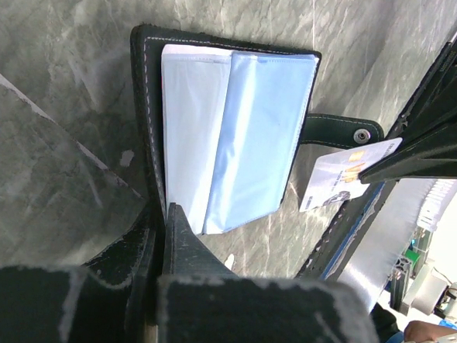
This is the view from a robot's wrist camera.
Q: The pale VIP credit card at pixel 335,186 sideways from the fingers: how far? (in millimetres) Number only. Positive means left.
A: -120
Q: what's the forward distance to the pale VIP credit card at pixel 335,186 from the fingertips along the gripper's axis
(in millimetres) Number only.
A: 67
